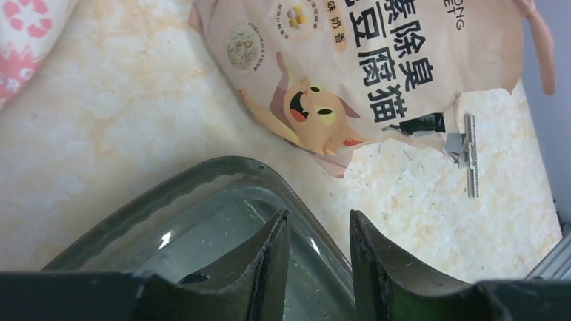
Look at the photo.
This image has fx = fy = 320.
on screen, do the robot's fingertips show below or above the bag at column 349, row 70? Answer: Below
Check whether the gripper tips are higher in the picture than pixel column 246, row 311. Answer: Yes
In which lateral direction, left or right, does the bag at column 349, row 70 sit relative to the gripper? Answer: Right
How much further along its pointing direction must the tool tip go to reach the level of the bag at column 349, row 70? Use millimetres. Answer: 149mm
